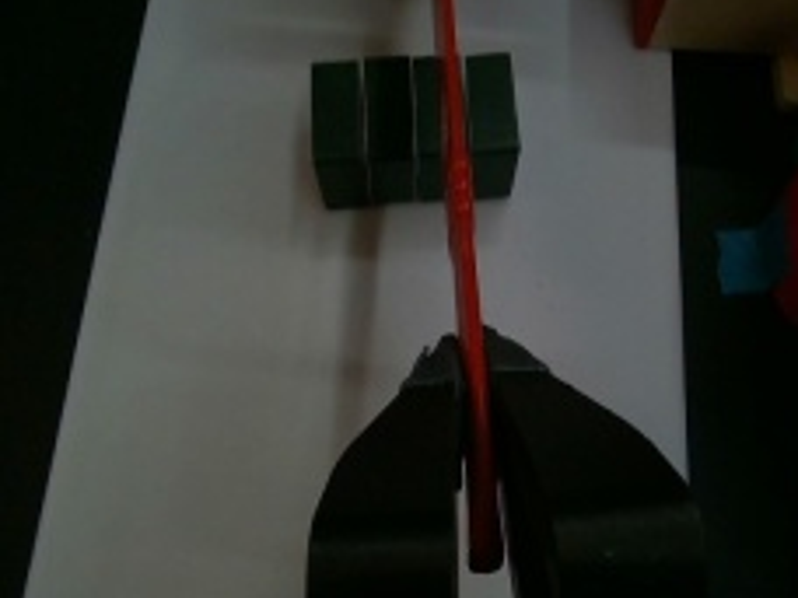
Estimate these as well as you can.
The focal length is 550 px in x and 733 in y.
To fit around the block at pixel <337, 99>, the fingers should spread 21 millimetres.
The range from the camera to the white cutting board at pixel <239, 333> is 256 millimetres.
